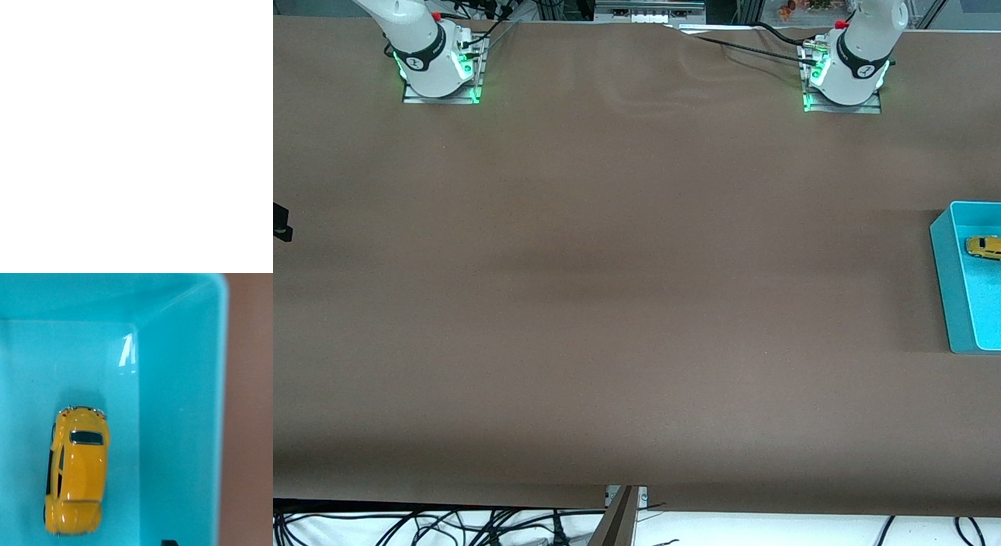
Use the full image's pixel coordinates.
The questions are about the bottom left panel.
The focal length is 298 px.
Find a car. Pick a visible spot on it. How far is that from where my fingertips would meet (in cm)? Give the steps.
Where the fingertips would meet: pixel (74, 545), depth ≈ 16.4 cm
Car: pixel (75, 480), depth ≈ 22.4 cm
Forward = object depth − fingertip depth = 22.4 − 16.4 = 6.0 cm
Right of the fingertips ≈ -0.3 cm
Down from the fingertips ≈ -2.7 cm
Total distance = √(forward² + right² + down²) = √(6.0² + (-0.3)² + (-2.7)²) = 6.6 cm
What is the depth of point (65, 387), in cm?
24.8
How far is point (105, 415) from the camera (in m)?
0.243
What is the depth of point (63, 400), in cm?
25.0
